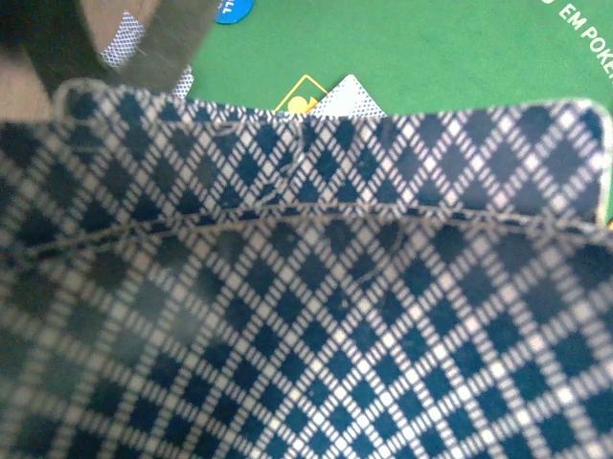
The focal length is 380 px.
- For this image, determine the depth of the spot at x=75, y=26. Answer in millimetres.
- Its depth is about 64 millimetres.
- what is distance of the spot at x=404, y=88 to the camera
Answer in millimetres.
- Somewhere near 306 millimetres.
- Need depth of the spot at x=187, y=32 from the camera. Answer in millimetres.
- 70 millimetres from the camera.
